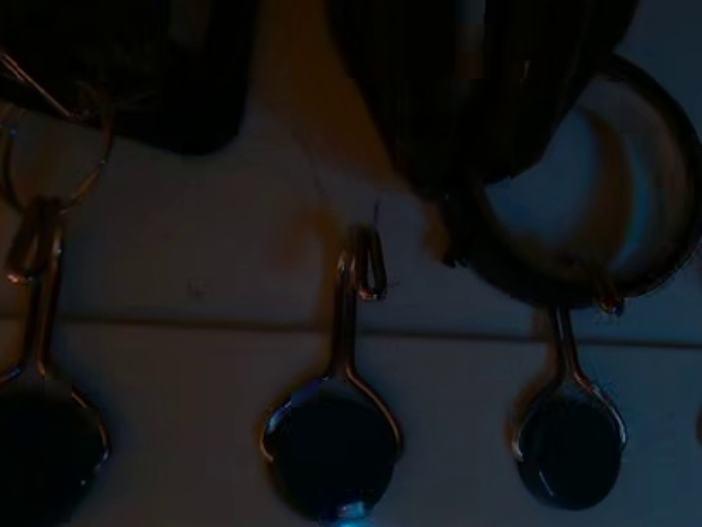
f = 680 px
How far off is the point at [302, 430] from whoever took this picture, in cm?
around 10.4 cm
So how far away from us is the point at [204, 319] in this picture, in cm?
around 10.5 cm
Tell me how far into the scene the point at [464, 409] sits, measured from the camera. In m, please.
around 0.114 m
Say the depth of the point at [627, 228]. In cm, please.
around 12.8 cm
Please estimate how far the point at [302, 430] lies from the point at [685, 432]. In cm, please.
around 7.6 cm
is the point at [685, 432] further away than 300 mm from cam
no
